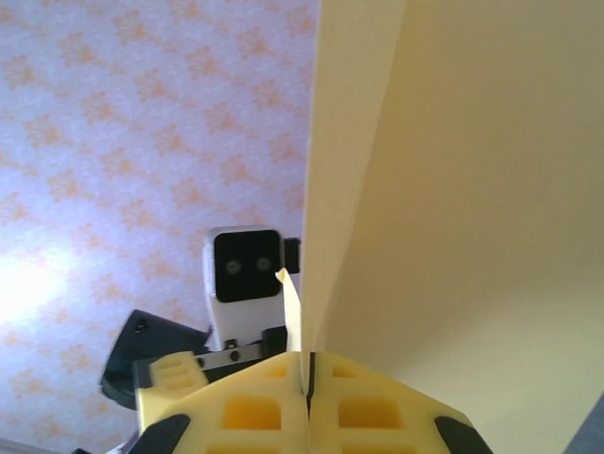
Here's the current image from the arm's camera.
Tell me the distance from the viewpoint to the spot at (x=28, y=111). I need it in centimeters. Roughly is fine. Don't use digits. Sixty-five centimetres.
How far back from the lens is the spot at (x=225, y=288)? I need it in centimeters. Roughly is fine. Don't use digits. Twenty-three centimetres.
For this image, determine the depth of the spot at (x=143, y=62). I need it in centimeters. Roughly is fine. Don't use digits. Sixty-six centimetres.
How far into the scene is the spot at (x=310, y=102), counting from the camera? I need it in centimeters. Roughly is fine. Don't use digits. Seventy-one centimetres.
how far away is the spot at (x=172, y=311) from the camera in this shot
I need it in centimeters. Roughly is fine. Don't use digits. Seventy-three centimetres.
